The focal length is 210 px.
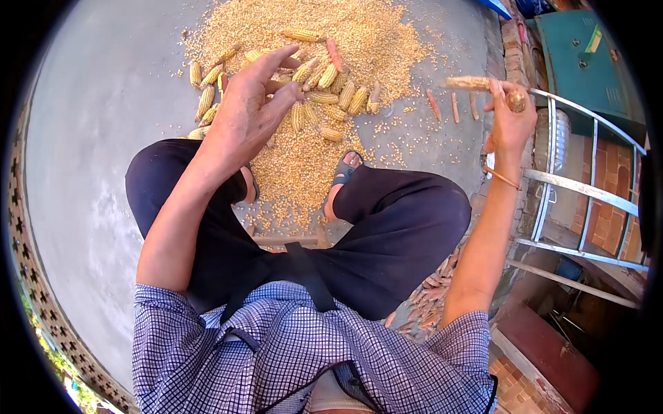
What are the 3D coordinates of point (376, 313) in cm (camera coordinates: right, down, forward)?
(8.9, 21.6, 37.9)

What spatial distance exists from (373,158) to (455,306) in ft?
1.89

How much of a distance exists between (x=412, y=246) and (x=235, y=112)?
1.029ft

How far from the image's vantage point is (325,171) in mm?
721

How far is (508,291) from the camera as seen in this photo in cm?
106.7

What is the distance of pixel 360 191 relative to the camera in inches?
20.84

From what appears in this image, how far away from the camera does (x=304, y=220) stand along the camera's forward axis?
2.491 ft

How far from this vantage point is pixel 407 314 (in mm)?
1031

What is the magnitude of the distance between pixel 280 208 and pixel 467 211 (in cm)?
58.9

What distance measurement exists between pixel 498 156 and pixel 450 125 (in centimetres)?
66.6

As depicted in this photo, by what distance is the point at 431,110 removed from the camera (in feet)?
2.39

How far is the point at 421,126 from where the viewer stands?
2.428ft

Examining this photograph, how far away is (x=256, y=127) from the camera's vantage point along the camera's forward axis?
0.535 feet

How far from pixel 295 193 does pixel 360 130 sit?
1.030 ft

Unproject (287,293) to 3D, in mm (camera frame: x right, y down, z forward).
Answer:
(-73, 145, 322)

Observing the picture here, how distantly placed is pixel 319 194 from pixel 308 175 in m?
0.08

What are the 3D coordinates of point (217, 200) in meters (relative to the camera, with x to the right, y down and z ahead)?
(-0.194, -0.007, 0.322)

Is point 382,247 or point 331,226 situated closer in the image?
point 382,247

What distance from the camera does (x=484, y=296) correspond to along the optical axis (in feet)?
0.85
